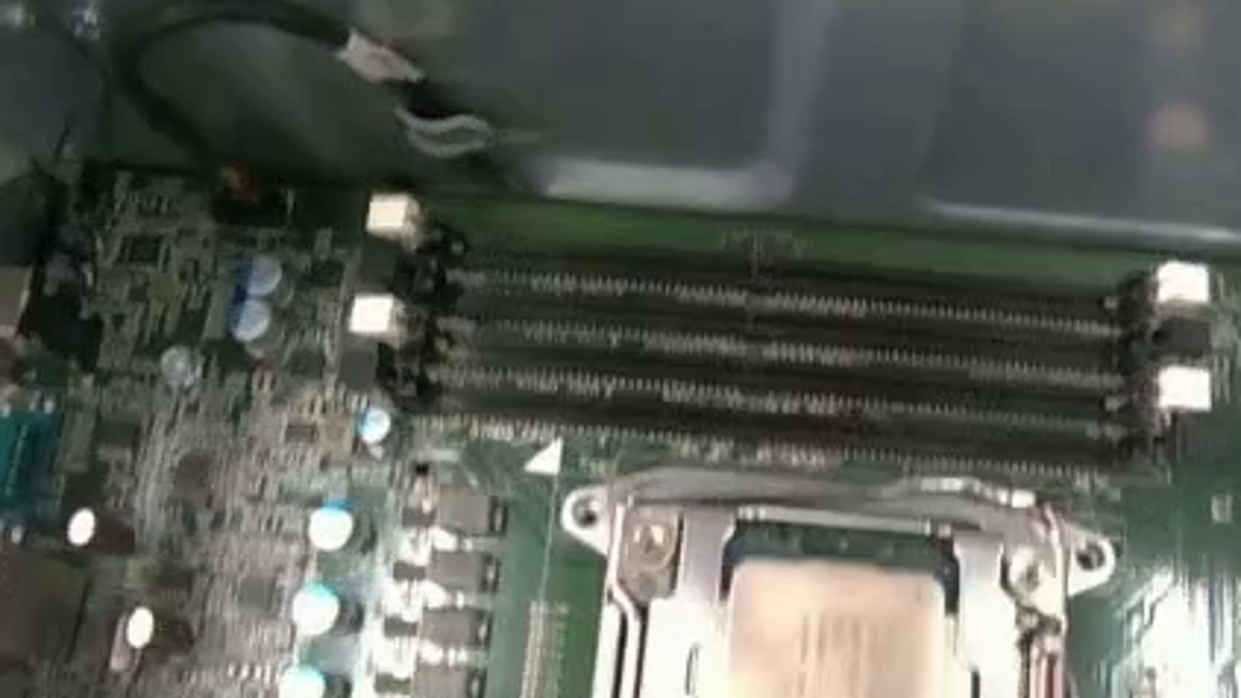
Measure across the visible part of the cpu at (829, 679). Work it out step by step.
Real size ≈ 4.6 cm
Edge pixels: (709, 666), (969, 695)
Apparent size = √((969 − 709)² + (695 − 666)²) = 262 px
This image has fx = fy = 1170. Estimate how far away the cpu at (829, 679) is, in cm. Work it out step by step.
Distance = focal length × real size / apparent size = 1170 × 4.6 / 262 = 20.5 cm
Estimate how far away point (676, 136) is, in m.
0.217
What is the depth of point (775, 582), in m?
0.207
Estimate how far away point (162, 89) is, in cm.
20.0
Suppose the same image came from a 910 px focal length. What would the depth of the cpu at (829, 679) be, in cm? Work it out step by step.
Distance = focal length × real size / apparent size = 910 × 4.6 / 262 = 16.0 cm
